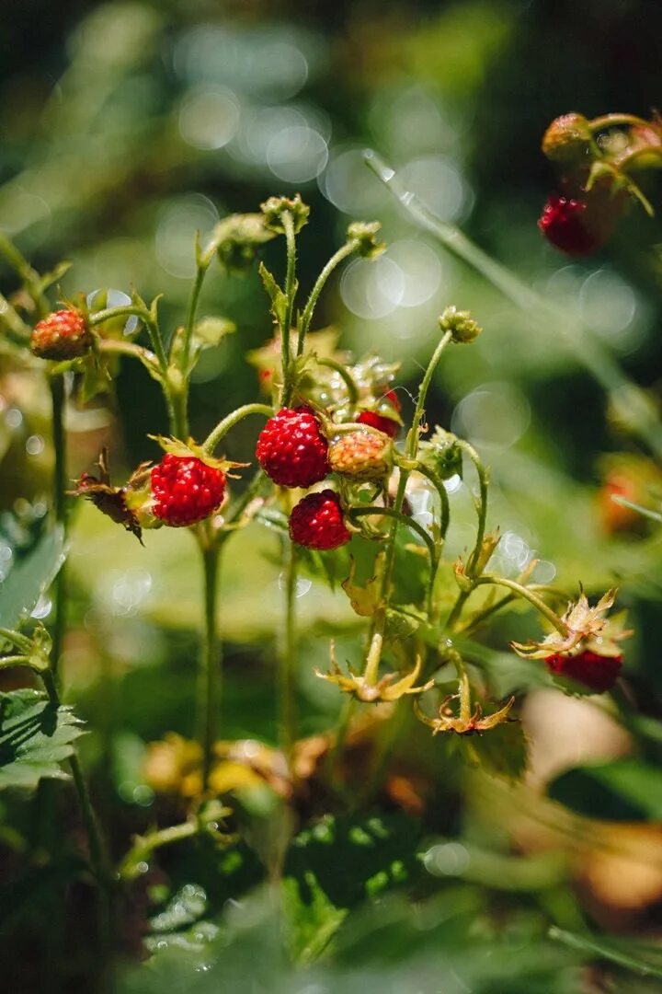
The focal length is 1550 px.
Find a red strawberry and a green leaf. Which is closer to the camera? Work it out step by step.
Red strawberry: at (292, 448), depth ≈ 22.7 cm
Green leaf: at (498, 750), depth ≈ 25.0 cm
Comparison: 22.7 < 25.0
Closer to the camera: red strawberry
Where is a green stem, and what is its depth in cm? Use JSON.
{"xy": [58, 513], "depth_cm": 26.9}
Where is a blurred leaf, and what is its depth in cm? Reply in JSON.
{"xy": [353, 857], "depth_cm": 26.7}
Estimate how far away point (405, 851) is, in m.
0.267
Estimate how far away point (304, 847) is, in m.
0.268
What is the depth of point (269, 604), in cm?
34.8
